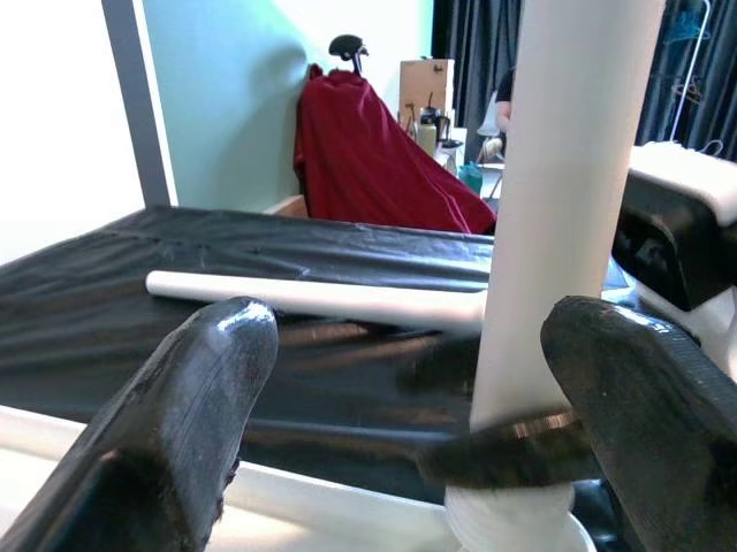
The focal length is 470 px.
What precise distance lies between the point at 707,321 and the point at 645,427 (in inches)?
4.23

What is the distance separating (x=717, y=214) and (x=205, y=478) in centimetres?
15.3

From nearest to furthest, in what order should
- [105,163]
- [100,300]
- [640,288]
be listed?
1. [640,288]
2. [100,300]
3. [105,163]

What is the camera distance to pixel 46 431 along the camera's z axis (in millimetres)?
288

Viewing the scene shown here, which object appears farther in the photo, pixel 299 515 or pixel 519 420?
pixel 299 515

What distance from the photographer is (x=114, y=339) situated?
0.435 m

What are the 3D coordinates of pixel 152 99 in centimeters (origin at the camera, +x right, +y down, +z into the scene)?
(-41.4, -32.8, 87.2)

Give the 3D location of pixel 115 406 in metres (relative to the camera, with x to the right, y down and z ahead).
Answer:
(-0.034, 0.018, 0.062)

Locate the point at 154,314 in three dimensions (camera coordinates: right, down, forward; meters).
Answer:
(-0.226, 0.043, 0.482)

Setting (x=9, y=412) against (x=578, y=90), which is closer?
(x=578, y=90)

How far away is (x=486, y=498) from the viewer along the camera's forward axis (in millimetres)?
159

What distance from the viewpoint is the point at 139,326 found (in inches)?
18.18

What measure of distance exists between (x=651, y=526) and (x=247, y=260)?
0.626m

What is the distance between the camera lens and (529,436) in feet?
0.445

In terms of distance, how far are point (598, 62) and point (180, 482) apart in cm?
13.3

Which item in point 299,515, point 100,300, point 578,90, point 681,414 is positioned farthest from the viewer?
point 100,300

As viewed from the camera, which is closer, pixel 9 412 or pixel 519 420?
pixel 519 420

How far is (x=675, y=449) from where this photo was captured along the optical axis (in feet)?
0.209

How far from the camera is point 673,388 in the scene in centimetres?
6.5

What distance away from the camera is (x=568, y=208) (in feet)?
0.443

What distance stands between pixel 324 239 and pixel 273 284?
0.881 feet

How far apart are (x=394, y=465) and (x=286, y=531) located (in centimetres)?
8.6

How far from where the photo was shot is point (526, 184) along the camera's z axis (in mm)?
140
